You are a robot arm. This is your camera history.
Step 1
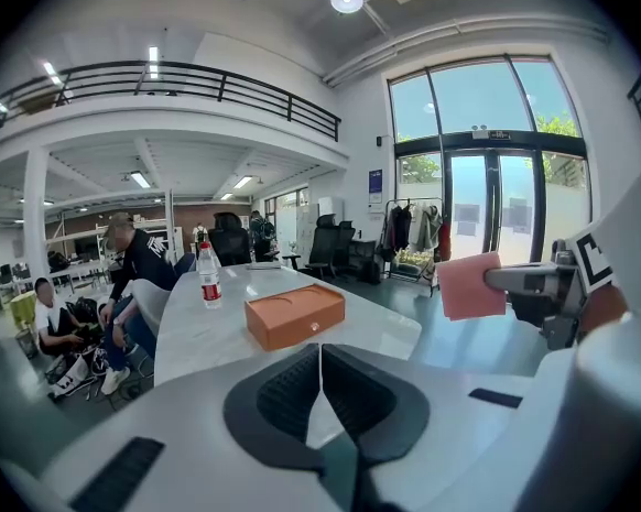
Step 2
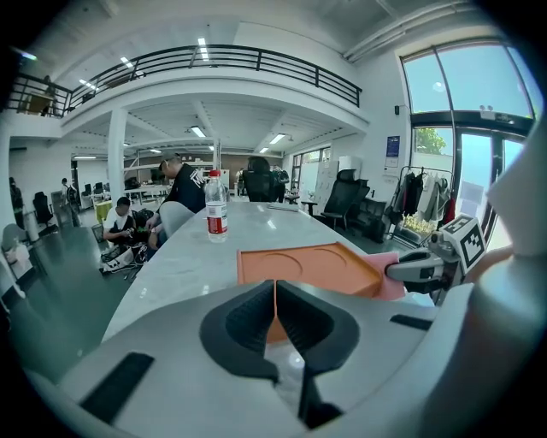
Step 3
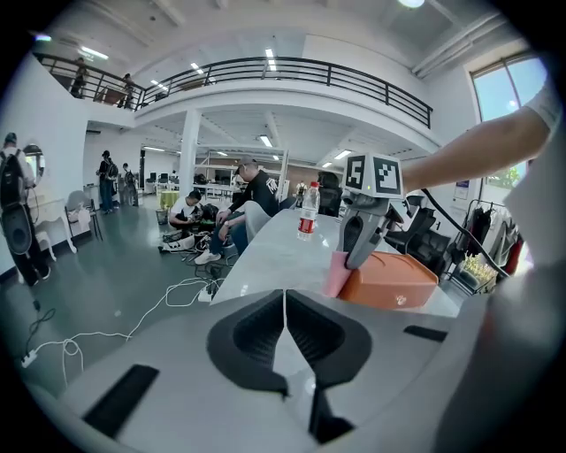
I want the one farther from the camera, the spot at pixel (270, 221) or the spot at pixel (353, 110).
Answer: spot at pixel (353, 110)
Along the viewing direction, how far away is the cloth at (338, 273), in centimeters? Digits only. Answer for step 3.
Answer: 22.0
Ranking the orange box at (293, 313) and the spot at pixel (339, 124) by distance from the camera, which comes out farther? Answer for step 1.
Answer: spot at pixel (339, 124)
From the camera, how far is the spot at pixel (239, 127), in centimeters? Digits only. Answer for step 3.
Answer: 341.6
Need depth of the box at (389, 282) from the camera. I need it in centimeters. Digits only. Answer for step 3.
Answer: 20.1
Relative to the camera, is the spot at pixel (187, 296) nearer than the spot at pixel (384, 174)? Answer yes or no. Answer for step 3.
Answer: No
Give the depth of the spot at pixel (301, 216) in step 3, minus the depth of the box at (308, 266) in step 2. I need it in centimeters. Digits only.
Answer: 28.4
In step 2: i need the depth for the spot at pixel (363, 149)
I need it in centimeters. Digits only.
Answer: 256.9
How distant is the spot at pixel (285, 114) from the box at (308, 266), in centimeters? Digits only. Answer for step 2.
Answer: 329.9
